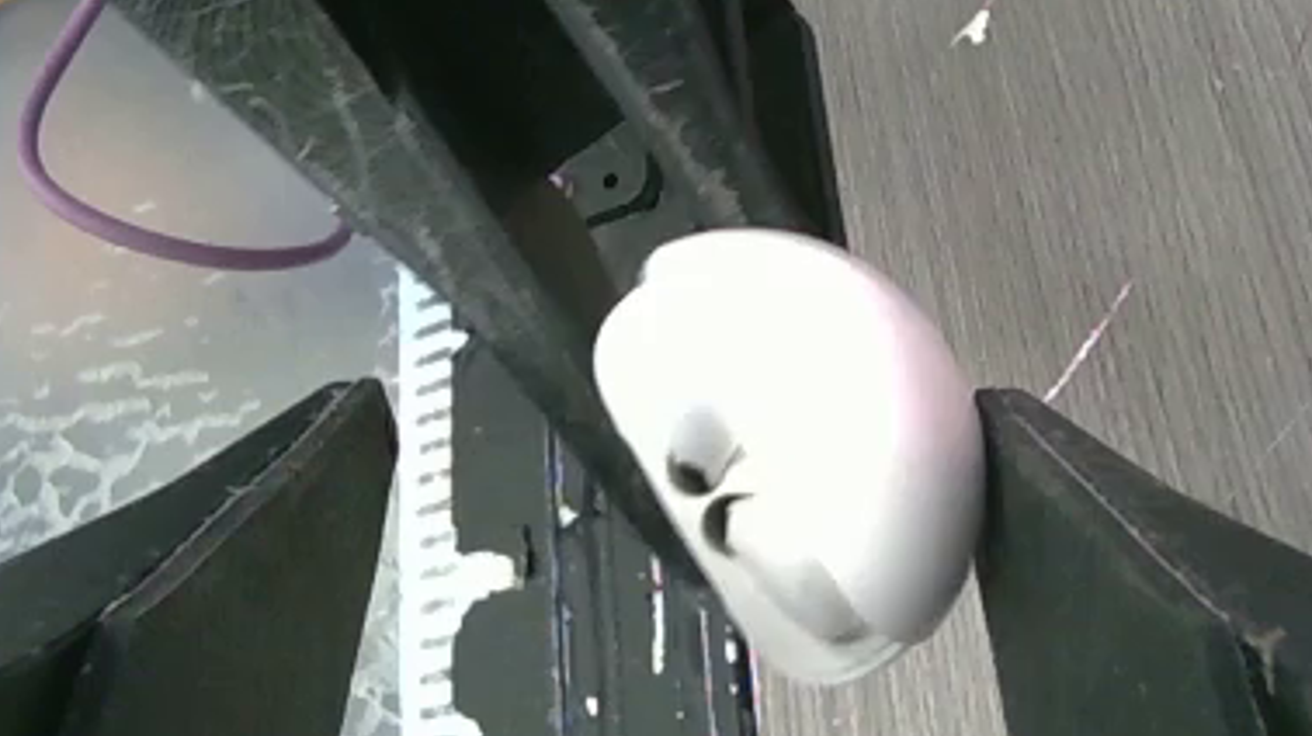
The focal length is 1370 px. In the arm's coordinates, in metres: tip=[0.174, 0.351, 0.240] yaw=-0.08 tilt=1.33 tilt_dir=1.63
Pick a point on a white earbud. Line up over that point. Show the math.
White earbud: at (786, 390)
Where the gripper would land: (673, 411)
Gap right in the image ≈ 0.019 m
Gap up in the image ≈ -0.003 m
Image right, in the arm's axes = (cos(yaw), sin(yaw)) = (cos(-0.08), sin(-0.08)) = (0.997, -0.080)
Image up, in the arm's axes = (-sin(yaw), cos(yaw)) = (0.080, 0.997)
Move = gap right * image right + gap up * image up = 0.019 * (0.997, -0.080) + (-0.003) * (0.080, 0.997) = (0.019, -0.005) m
Goal = tip + move = (0.174, 0.351) + (0.019, -0.005) = (0.193, 0.346) m
Distance to move = sqrt(0.019^2 + (-0.005)^2) = 0.01965 m
Lined up to begin with (within 0.02 m)? 0.01965 < 0.02, so yes
